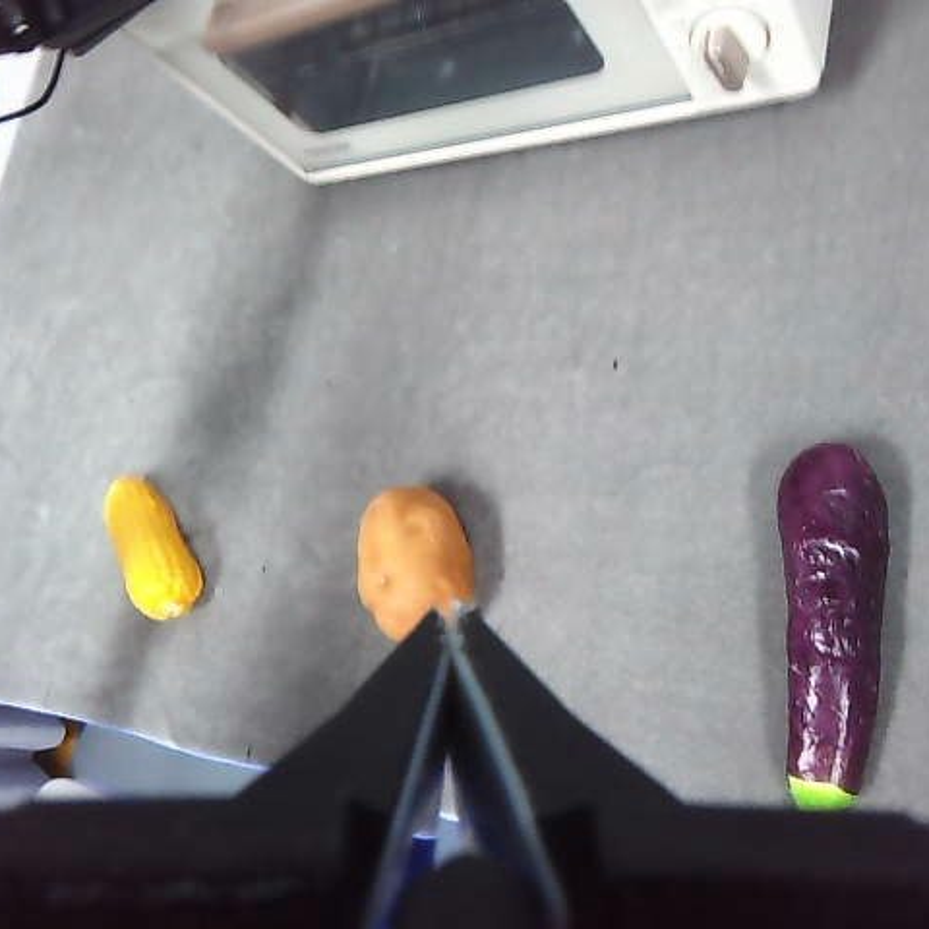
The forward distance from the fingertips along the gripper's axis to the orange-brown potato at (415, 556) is 30.2 cm.
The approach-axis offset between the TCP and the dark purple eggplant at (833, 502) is 22.6 cm.
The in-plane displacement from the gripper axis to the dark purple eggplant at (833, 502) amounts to 16.0 cm right and 7.9 cm down.
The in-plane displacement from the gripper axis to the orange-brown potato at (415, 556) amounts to 2.3 cm left and 14.4 cm down.
